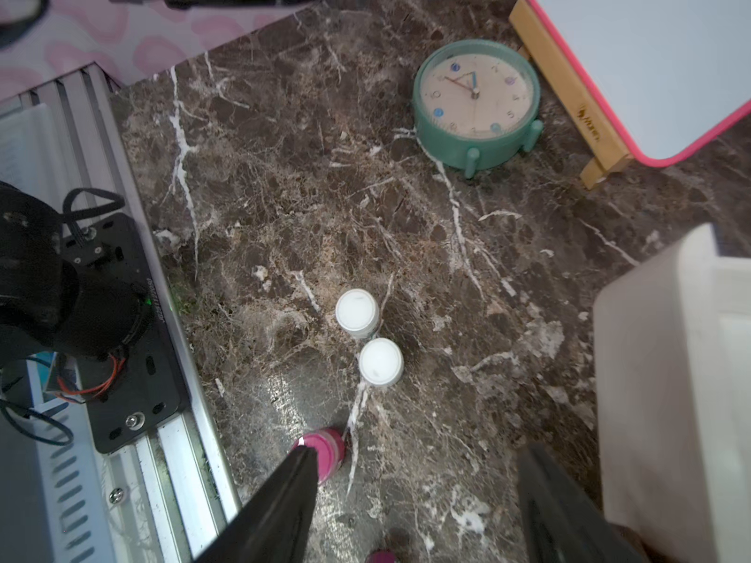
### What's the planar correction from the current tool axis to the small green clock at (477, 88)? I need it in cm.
Shift 6.1 centimeters right and 10.9 centimeters up.

